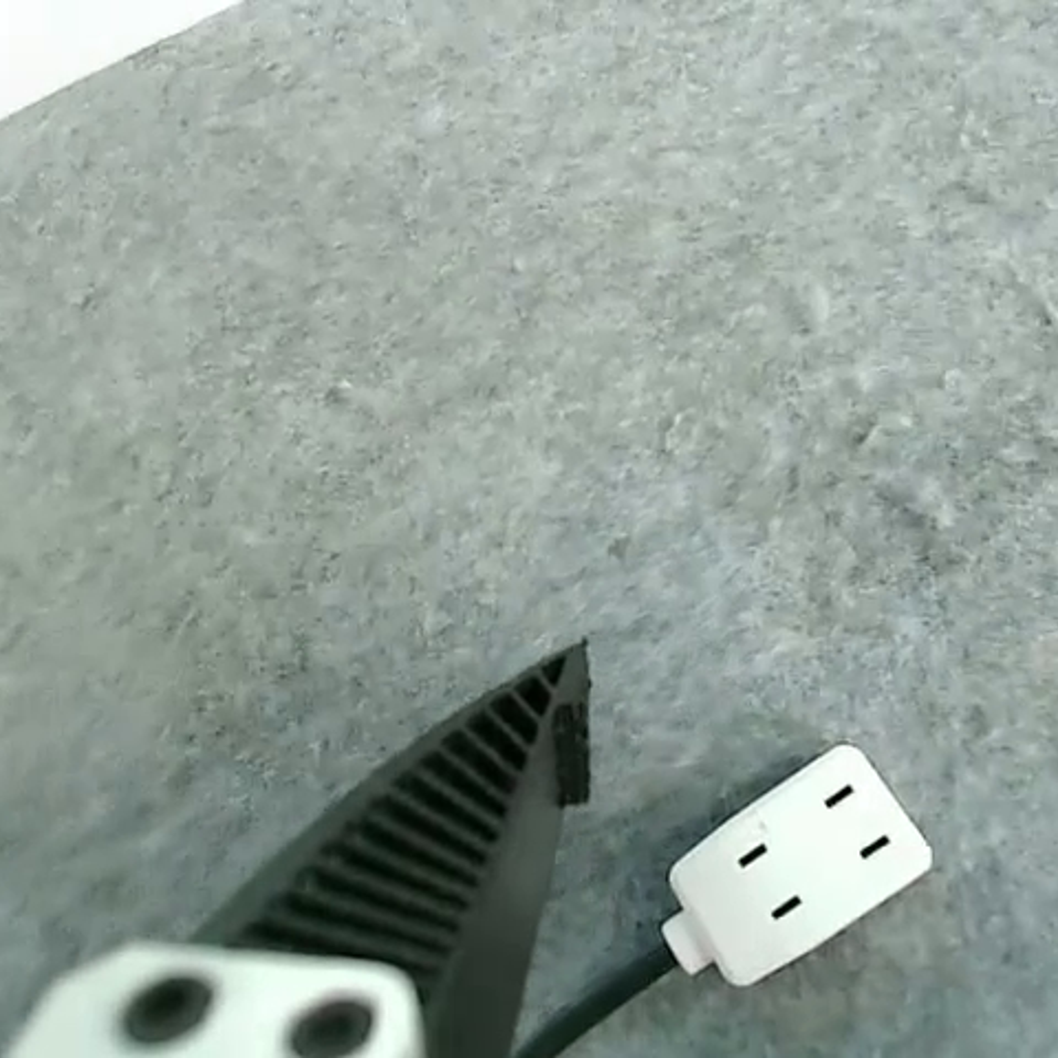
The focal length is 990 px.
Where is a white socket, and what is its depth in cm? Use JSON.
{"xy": [801, 867], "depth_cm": 20.1}
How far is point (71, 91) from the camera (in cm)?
37.7
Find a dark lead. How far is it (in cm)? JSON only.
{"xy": [605, 1001], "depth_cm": 21.3}
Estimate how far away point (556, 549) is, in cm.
26.0
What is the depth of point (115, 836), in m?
0.249
